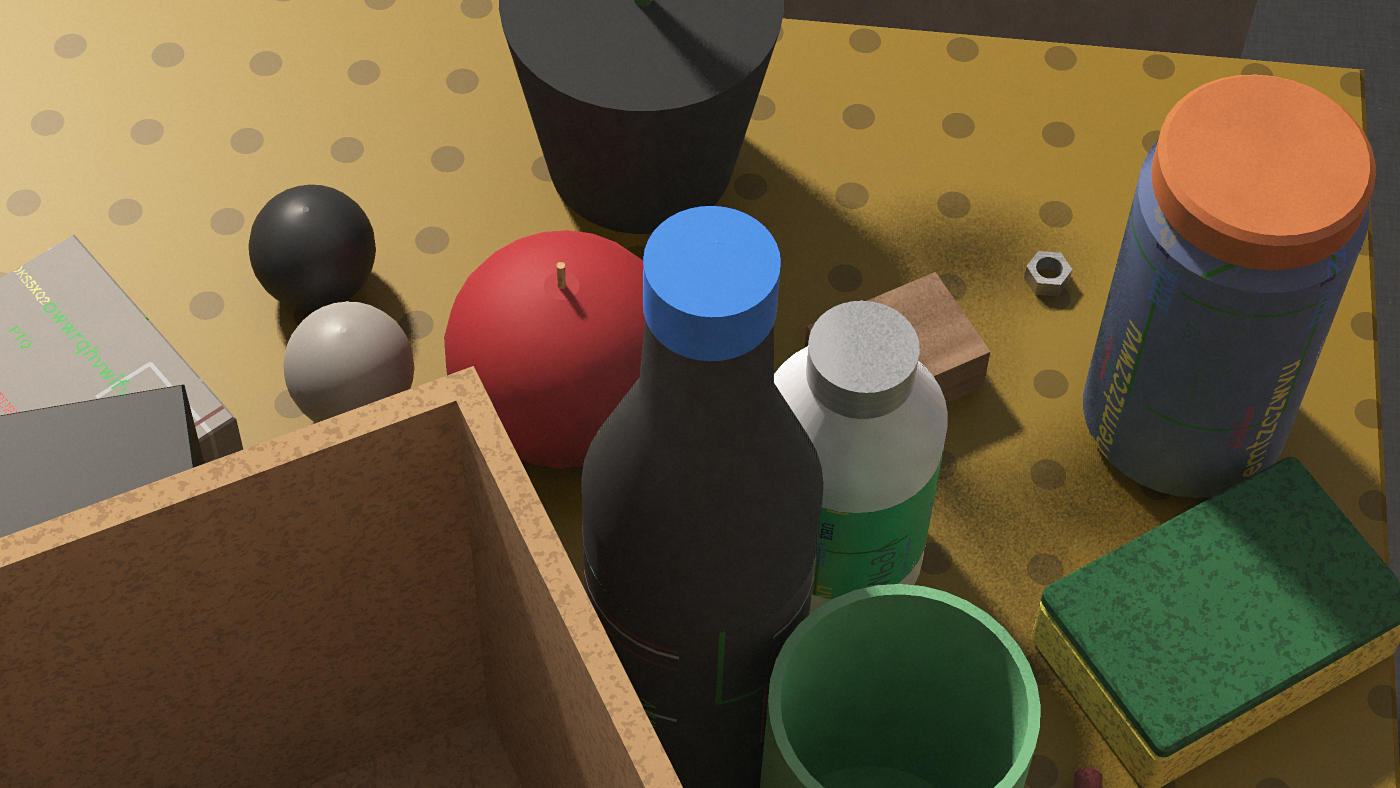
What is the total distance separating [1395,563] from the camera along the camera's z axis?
164.7 centimetres

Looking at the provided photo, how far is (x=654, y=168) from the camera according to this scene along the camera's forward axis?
2.722 feet

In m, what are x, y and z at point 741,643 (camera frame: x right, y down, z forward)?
(0.010, 0.063, 0.669)

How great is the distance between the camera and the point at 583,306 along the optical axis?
77.4cm

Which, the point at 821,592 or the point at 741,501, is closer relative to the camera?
the point at 741,501

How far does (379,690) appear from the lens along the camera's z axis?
0.730m

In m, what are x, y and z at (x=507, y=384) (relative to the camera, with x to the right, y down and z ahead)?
(-0.056, -0.003, 0.773)

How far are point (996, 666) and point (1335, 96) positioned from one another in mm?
318

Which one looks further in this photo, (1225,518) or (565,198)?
(565,198)

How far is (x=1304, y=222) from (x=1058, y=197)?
0.178 meters

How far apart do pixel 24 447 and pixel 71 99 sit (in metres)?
0.225

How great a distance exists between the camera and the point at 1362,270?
2.849ft

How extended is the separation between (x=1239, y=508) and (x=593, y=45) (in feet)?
0.783

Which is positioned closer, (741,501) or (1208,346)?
(741,501)

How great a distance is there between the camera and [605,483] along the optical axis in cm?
64.1

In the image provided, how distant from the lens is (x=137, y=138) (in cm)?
88.7

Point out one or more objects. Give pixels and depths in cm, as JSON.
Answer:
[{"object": "ball", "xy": [312, 247], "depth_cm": 82.0}, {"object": "bottle", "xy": [868, 444], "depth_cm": 72.3}]

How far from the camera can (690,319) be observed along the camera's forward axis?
0.573 meters
